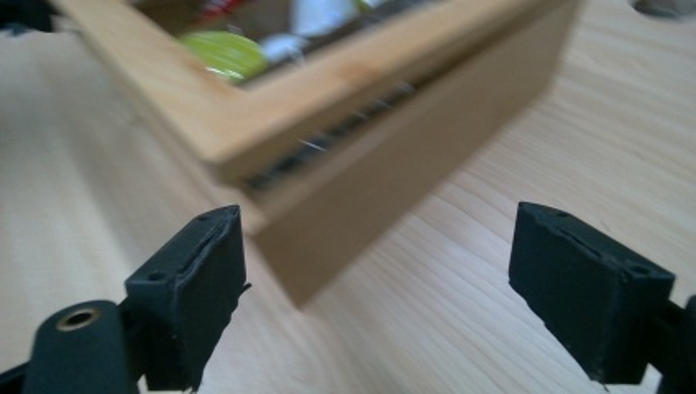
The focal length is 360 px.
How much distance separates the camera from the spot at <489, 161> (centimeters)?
Around 22.0 centimeters

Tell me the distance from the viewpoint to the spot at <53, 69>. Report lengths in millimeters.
Around 362 millimeters

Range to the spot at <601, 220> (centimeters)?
Around 18.7 centimeters

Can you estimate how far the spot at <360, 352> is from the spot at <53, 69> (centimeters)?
Around 41.7 centimeters

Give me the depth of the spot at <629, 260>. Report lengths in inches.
Around 2.5 inches

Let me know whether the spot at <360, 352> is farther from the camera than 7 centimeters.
Yes

